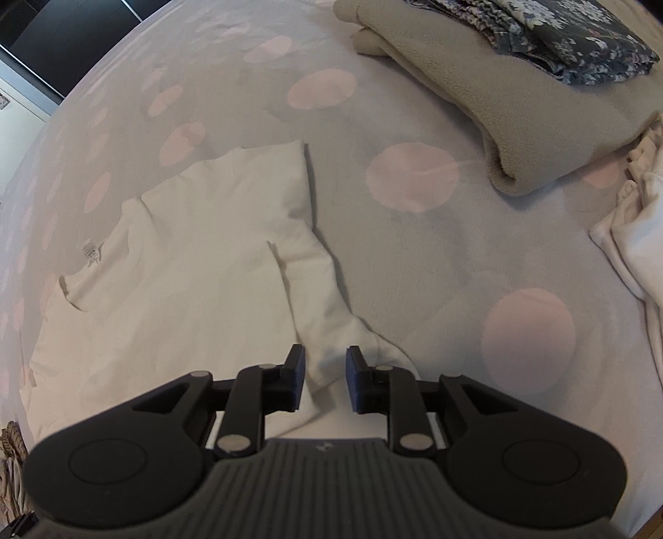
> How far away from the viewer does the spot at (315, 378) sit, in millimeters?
The spot at (315, 378) sits about 199 mm away.
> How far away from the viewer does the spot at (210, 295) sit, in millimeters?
The spot at (210, 295) sits about 244 mm away.
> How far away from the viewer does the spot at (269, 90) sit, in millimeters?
The spot at (269, 90) sits about 312 mm away.
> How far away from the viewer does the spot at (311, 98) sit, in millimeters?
The spot at (311, 98) sits about 288 mm away.
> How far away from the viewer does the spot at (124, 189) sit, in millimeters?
The spot at (124, 189) sits about 348 mm away.
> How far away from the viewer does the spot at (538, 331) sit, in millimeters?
The spot at (538, 331) sits about 173 mm away.
